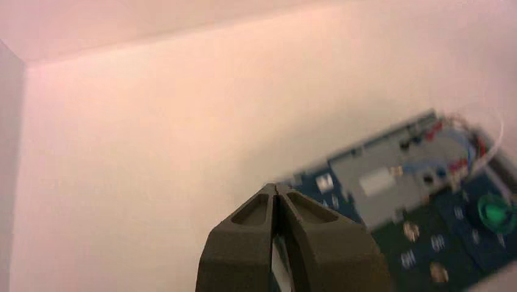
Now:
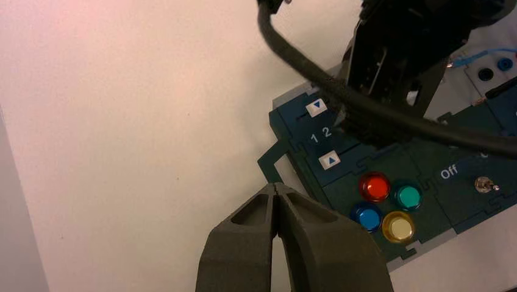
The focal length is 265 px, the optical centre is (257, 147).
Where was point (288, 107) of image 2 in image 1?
hidden
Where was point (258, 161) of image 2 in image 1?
hidden
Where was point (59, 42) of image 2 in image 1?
[87, 119]
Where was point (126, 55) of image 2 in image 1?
[142, 135]
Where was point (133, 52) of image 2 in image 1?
[149, 133]
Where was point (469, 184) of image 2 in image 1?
[425, 269]
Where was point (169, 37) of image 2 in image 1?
[182, 124]
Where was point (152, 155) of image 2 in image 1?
[149, 223]
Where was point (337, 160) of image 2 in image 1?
hidden
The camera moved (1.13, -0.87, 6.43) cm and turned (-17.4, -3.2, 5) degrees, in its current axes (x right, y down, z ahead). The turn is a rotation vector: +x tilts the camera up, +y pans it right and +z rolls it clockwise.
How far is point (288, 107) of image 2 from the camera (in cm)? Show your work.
Match in image 1: hidden, so can't triangulate
Estimated depth ~ 29.3 cm
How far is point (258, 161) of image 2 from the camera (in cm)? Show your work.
Match in image 1: hidden, so can't triangulate
Estimated depth ~ 29.1 cm
